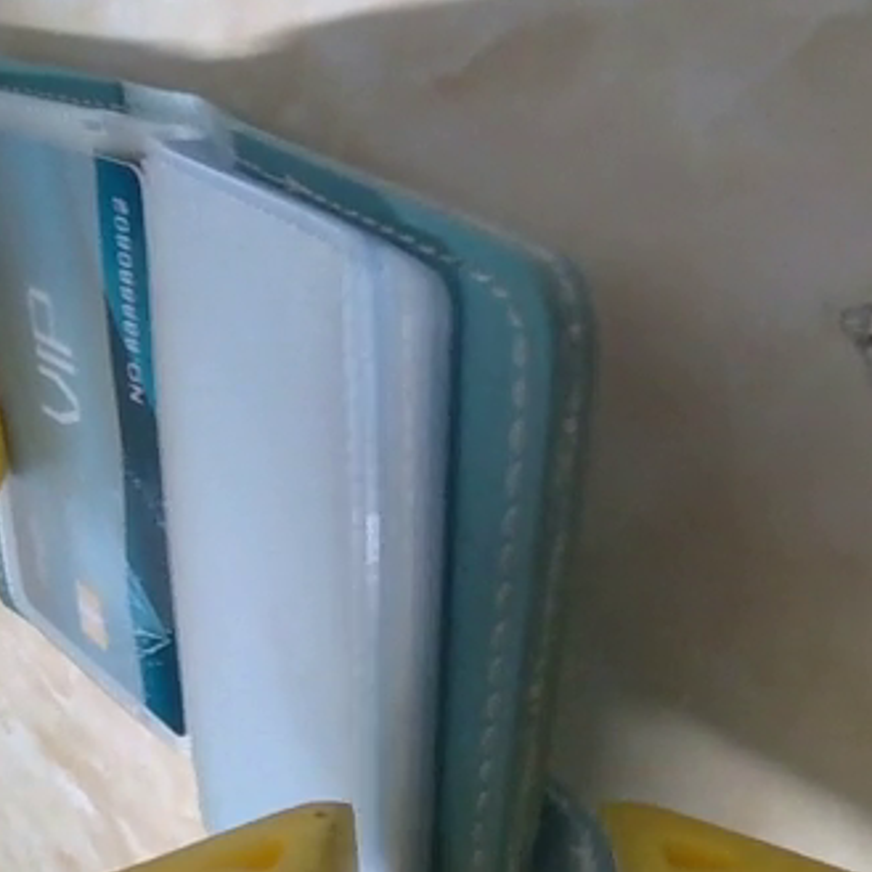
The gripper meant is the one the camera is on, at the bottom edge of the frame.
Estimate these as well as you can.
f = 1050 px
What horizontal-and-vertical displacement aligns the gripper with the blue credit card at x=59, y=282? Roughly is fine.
6 cm left, 3 cm up
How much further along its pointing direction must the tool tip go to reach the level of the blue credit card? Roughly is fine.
7 cm
